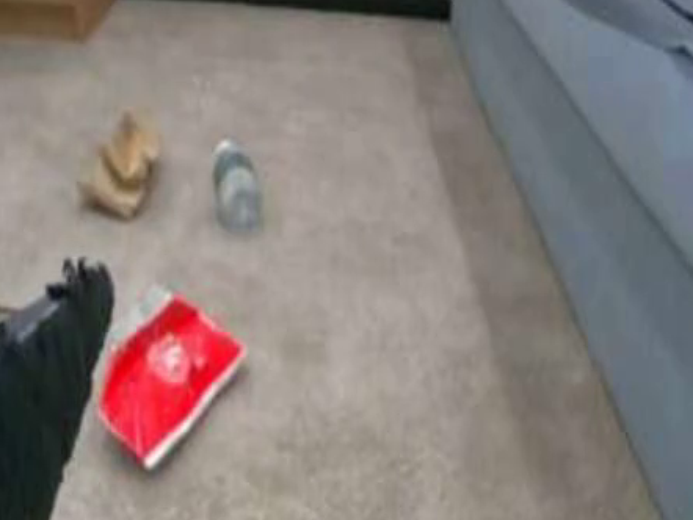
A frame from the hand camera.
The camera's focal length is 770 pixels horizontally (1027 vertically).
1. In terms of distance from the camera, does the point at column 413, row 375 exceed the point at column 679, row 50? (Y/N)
Y
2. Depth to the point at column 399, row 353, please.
Around 32.1 inches.
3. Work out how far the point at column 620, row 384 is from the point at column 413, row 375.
About 8.1 inches, straight-line.
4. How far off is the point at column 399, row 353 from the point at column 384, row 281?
They're about 4.9 inches apart.
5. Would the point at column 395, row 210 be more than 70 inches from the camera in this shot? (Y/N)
N
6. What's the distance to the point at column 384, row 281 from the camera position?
About 36.5 inches.
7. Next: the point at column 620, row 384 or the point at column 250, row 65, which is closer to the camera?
the point at column 620, row 384
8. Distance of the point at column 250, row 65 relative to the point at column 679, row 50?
~40.5 inches
